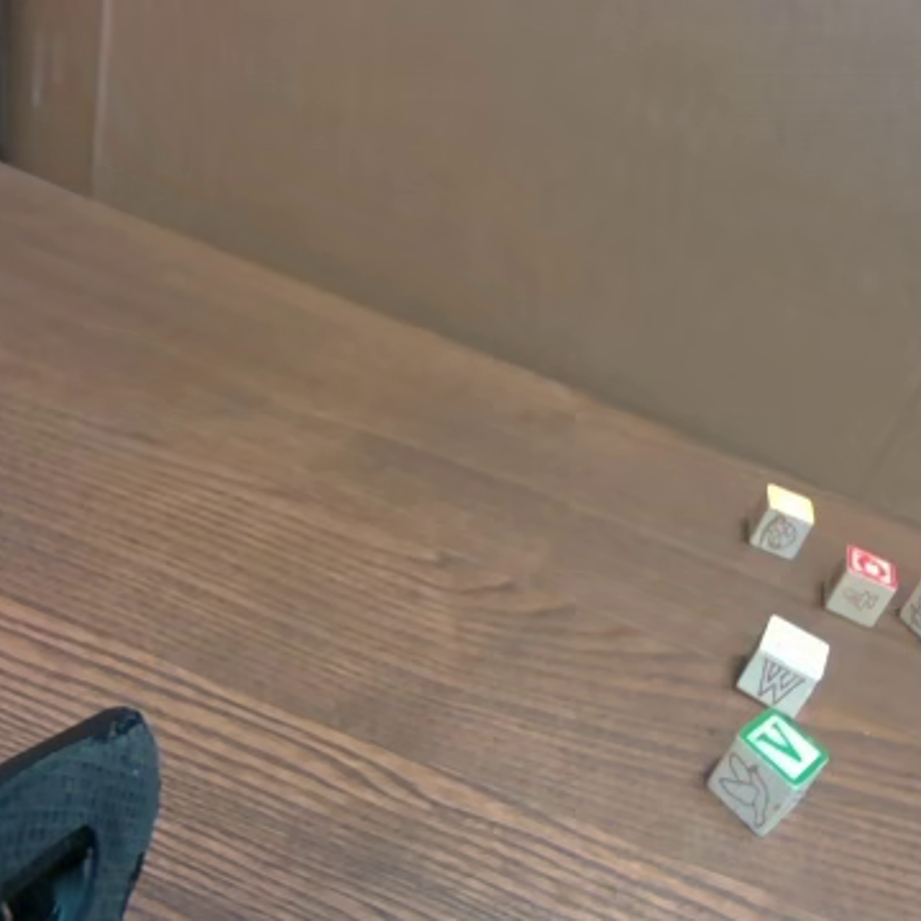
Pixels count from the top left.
Which side of centre would the red drawing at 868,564 appear on in a copy of this photo wrongly mirrored left-to-right once, right or left? Left.
For the red drawing and the block at 766,771 to be equally far from the camera by moving only the block at 766,771, should the block at 766,771 go toward the camera or away from the camera? Away from the camera.
Suppose the picture is rotated 270 degrees clockwise. Is the red drawing then in the top or bottom half? Top.
